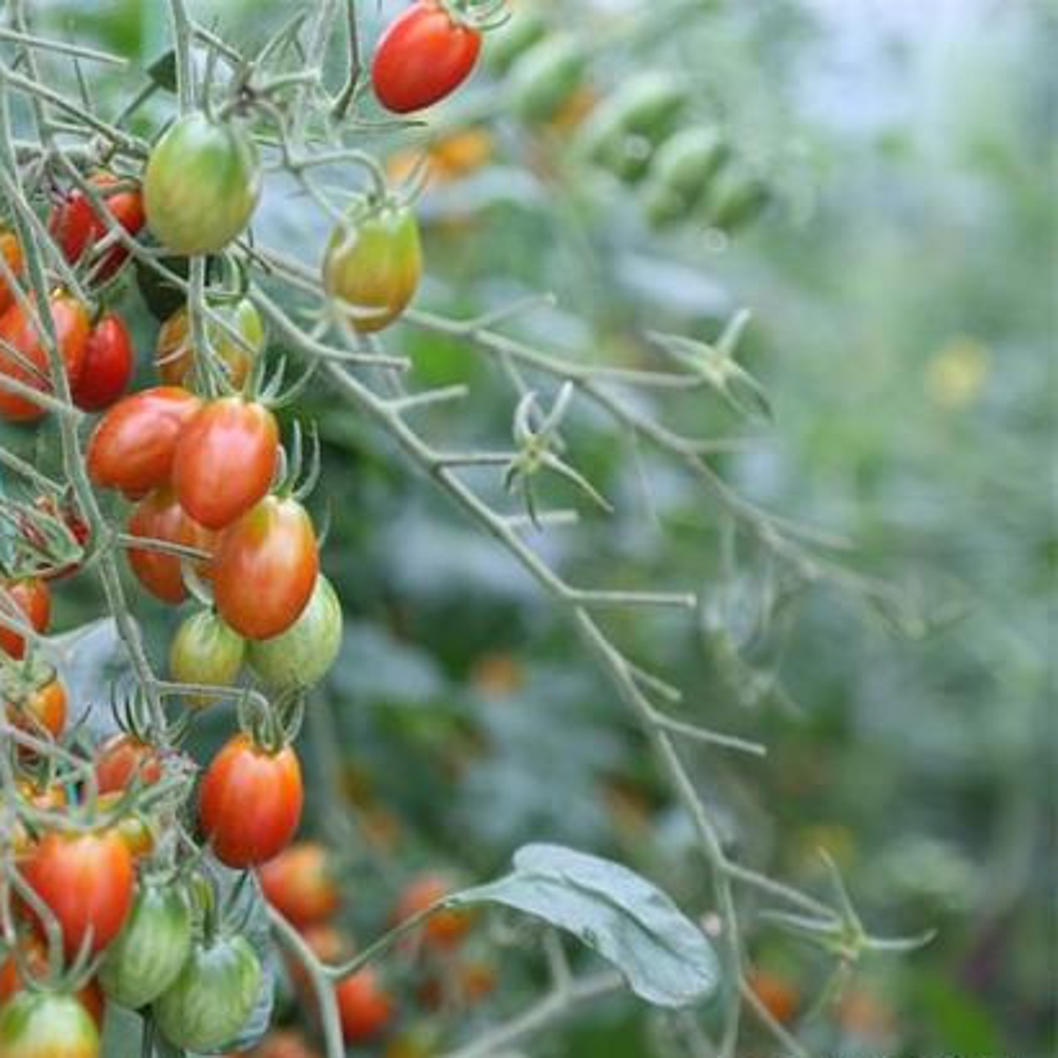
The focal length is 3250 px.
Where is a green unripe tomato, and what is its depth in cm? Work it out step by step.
Position in the image: (199, 184)
Edges: (187, 254), (215, 119)
Size in the image = √((215 − 187)² + (254 − 119)²) = 138 px
Actual size ≈ 3.1 cm
Depth = focal length × actual size / size in the image = 3250 × 3.1 / 138 = 73.0 cm
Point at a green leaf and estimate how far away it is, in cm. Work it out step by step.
Position in the image: (610, 919)
Edges: (514, 863), (718, 981)
Size in the image = √((718 − 514)² + (981 − 863)²) = 236 px
Actual size ≈ 6.2 cm
Depth = focal length × actual size / size in the image = 3250 × 6.2 / 236 = 85.4 cm
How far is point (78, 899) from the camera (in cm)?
72.5
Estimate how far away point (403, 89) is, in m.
0.825
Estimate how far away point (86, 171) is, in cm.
82.1
